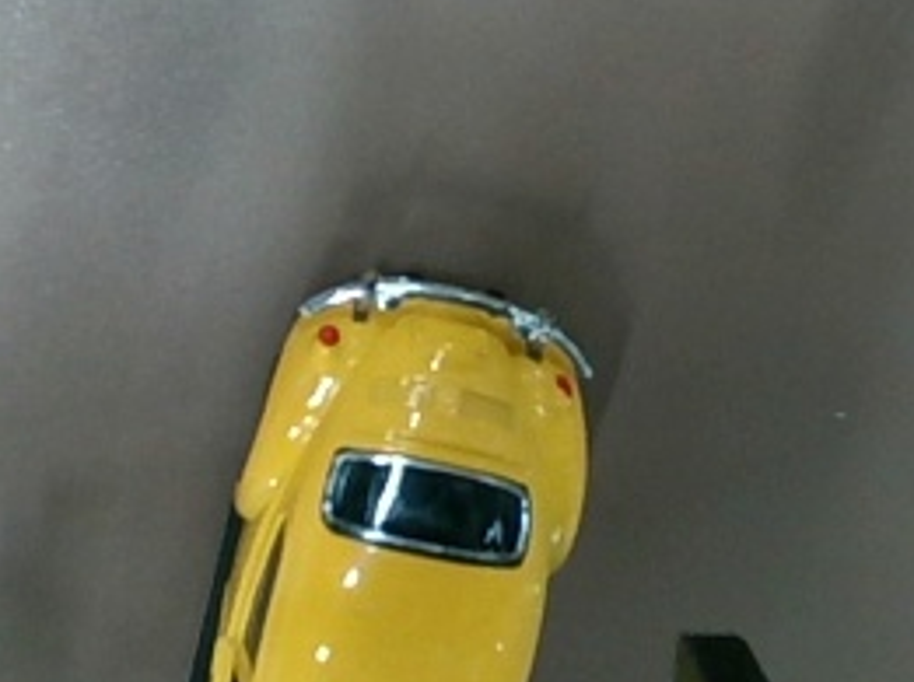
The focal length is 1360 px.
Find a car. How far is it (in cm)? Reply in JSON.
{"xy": [411, 491], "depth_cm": 16.2}
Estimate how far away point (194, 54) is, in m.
0.186
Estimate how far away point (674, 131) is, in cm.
19.0
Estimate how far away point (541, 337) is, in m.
0.182
